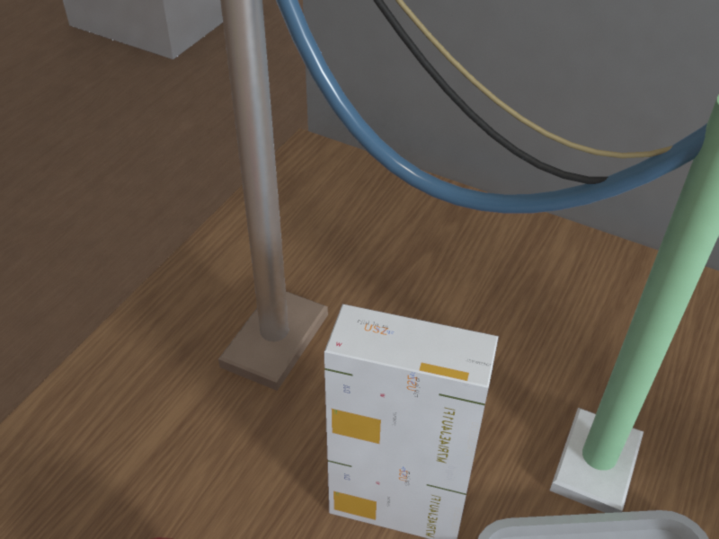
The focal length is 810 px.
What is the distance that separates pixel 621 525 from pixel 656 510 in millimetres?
26

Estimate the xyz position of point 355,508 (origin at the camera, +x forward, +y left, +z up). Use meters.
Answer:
(0.559, 0.003, -0.165)

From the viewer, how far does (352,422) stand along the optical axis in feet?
1.594

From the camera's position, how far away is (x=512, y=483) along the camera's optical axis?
0.594 meters

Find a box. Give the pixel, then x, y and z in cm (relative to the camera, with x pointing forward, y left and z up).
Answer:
(403,419), at (46.9, -2.6, -8.7)

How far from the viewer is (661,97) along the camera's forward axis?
0.707 meters

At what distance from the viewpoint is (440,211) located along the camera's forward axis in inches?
31.59

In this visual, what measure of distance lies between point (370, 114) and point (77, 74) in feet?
6.270

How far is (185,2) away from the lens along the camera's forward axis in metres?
2.531

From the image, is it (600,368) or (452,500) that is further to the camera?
(600,368)

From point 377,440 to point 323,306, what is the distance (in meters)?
0.217

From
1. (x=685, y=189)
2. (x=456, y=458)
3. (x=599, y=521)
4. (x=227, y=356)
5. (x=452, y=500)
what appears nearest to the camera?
(x=685, y=189)

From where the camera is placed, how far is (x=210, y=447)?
2.008ft

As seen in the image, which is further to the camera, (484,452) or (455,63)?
(484,452)

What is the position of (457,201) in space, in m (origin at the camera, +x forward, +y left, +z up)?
(0.485, -0.059, 0.041)

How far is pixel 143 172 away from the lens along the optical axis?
218.6cm

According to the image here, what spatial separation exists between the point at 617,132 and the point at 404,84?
0.719 ft

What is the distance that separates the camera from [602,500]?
56.9 cm
